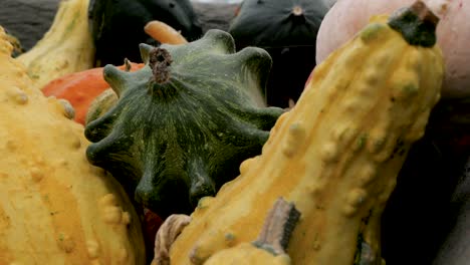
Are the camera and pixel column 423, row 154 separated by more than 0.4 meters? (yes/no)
yes
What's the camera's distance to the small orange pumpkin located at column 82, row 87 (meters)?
roughly 0.757 meters
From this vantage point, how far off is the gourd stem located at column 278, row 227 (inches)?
roughly 19.7 inches
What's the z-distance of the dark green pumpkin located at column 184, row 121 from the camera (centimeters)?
roughly 59.3 centimeters
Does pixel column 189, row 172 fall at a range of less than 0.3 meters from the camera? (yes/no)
no
